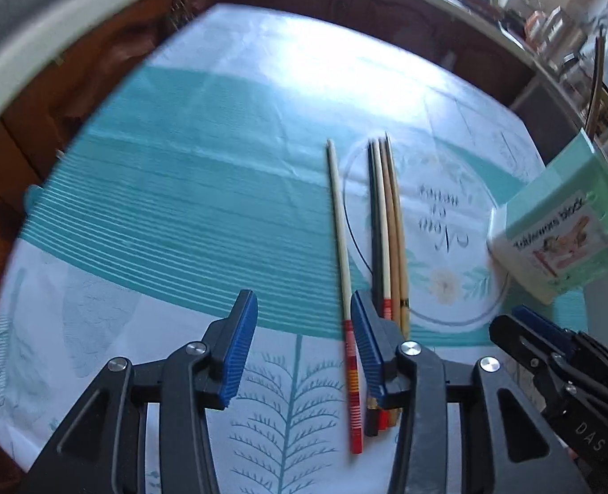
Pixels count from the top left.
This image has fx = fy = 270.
[request] Under 8 inches from the camera, the spot at pixel 535,171?
[reply] no
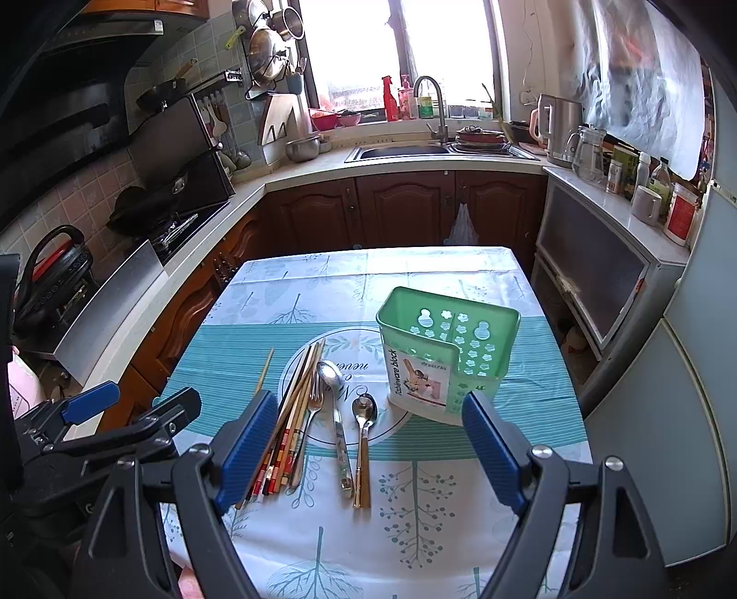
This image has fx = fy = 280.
[request] Under 30 inches from the camera, the spot at pixel 553,409?
[reply] yes
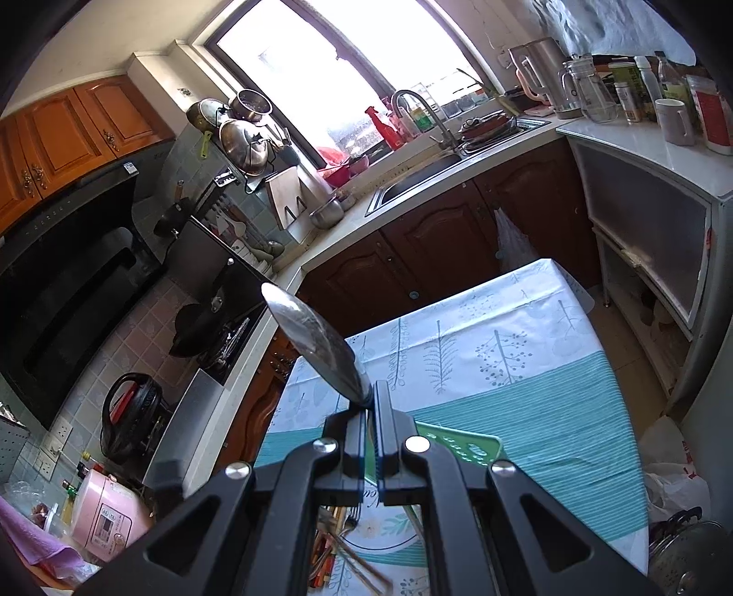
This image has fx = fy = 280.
[request] Under 20 inches from the camera, the spot at pixel 547,373?
[reply] yes
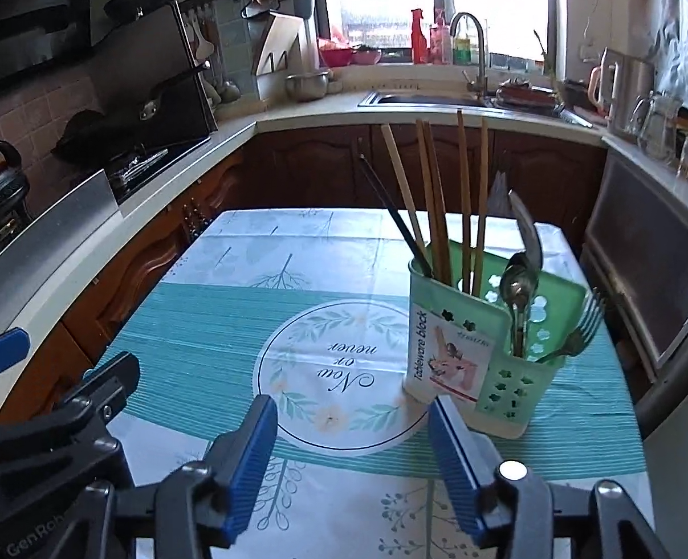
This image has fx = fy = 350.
[request] Under 30 inches from the camera, the spot at pixel 169,276?
[reply] yes
